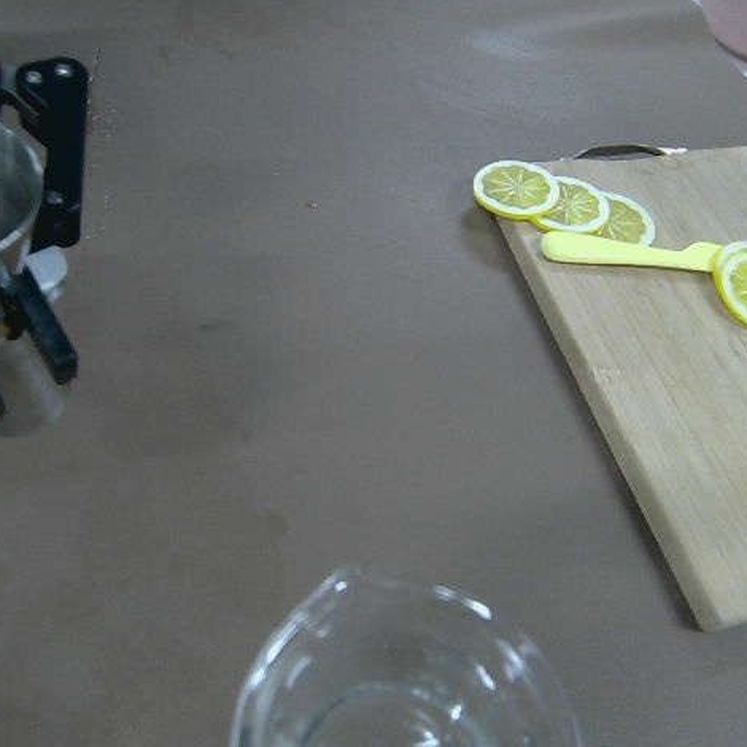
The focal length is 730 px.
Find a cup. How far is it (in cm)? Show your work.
Pixel: (382, 660)
Edge pixels: (258, 656), (542, 656)
Apparent span = 542 − 258 = 284 px
Actual span ≈ 13.5 cm
Distance from the camera = focal length × actual span / apparent span = 730 × 13.5 / 284 = 34.7 cm
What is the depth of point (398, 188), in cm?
53.0
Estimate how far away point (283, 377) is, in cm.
42.5
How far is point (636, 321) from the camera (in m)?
0.46
